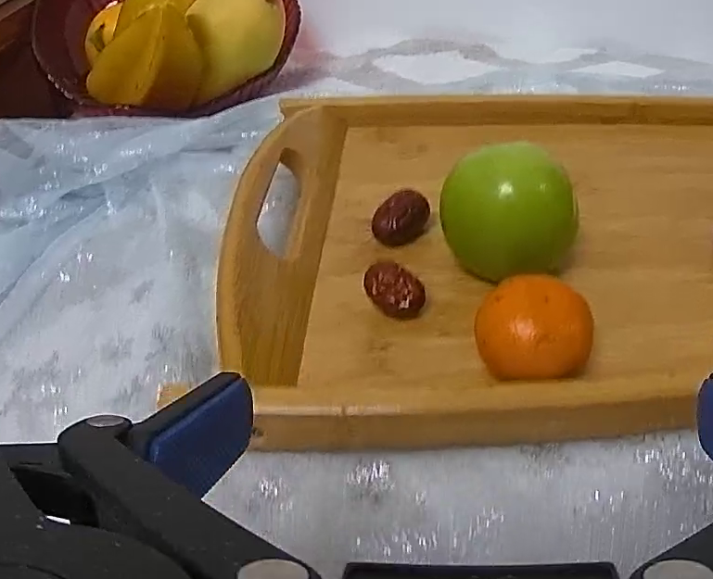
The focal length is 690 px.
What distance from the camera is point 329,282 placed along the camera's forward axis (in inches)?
12.06

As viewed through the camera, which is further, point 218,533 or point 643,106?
point 643,106

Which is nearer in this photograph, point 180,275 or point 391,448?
point 391,448

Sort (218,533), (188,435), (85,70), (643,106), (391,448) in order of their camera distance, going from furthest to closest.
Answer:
(85,70) > (643,106) > (391,448) > (188,435) > (218,533)

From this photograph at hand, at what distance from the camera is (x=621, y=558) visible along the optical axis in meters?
0.197

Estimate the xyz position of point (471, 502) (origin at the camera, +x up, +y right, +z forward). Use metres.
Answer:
(-0.071, 0.036, 0.220)

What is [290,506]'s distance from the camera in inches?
8.99

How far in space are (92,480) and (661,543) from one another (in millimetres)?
182

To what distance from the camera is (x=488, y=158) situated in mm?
277

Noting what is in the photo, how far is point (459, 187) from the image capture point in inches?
10.94

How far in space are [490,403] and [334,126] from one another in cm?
24.4

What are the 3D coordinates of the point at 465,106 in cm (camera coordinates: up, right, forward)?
(11.4, 6.6, 41.4)

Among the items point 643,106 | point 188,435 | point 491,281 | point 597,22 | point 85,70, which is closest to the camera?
point 188,435

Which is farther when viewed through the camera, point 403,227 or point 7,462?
point 403,227

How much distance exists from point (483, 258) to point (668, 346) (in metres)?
0.084

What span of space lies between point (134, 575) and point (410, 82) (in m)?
0.508

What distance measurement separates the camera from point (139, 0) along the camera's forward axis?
424 millimetres

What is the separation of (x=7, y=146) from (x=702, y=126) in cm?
44.7

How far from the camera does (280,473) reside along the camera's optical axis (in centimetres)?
23.8

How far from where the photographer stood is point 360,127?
1.407 ft

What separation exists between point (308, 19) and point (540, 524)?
0.565 meters

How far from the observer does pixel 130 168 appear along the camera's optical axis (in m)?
0.403

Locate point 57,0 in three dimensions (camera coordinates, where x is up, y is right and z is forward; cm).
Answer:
(22.8, -26.0, 50.5)
